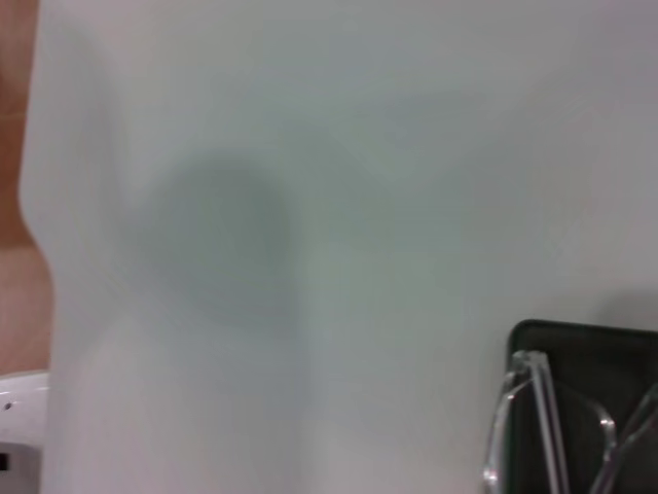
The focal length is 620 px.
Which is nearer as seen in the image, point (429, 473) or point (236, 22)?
point (429, 473)

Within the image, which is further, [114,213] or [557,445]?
[114,213]

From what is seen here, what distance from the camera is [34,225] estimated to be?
1.051 ft

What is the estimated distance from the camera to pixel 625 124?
0.969 feet

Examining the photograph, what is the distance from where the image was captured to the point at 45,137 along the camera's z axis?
1.104ft

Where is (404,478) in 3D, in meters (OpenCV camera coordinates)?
(0.029, 0.097, 0.265)

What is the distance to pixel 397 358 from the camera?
0.281m

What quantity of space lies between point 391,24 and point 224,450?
0.230 metres

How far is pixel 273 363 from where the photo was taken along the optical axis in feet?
0.939

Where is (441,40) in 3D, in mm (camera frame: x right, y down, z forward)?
(55, -108, 327)

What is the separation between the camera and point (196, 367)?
28.9cm

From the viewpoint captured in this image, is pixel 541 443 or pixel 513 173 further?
pixel 513 173

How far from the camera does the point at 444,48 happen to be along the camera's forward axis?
1.066 ft

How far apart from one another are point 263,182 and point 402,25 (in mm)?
113

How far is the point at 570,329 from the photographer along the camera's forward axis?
25.4cm

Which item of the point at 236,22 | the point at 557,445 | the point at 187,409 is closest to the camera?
the point at 557,445

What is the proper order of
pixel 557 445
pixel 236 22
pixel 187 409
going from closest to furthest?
pixel 557 445
pixel 187 409
pixel 236 22

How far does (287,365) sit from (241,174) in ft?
0.331

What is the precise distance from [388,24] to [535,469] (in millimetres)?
230

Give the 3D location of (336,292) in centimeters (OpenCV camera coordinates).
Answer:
(0.0, 2.1, 29.4)

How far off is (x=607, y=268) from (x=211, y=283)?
18.3 centimetres

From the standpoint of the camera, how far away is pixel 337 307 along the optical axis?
0.956 ft

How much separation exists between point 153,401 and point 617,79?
0.265m
